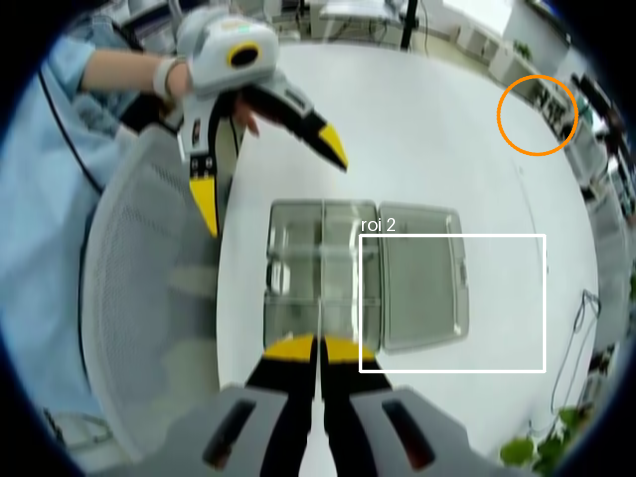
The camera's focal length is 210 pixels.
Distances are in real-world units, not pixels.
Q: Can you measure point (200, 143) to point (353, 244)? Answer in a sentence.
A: The Euclidean distance from point (200, 143) to point (353, 244) measures 7.8 in.
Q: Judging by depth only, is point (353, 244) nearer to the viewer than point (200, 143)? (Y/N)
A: N
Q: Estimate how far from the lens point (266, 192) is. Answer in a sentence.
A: The distance between the camera and point (266, 192) comes out to 11.1 in.
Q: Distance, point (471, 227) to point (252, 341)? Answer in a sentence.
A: From point (471, 227) to point (252, 341) it is 13.6 in.
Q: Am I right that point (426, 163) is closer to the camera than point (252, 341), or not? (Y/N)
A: N
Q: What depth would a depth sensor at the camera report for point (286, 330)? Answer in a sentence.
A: Point (286, 330) has a depth from the camera of 9.0 in.
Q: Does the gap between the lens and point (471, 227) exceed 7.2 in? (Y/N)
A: Y
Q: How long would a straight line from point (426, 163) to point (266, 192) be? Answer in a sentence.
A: Measured point to point, point (426, 163) and point (266, 192) are 9.9 in apart.
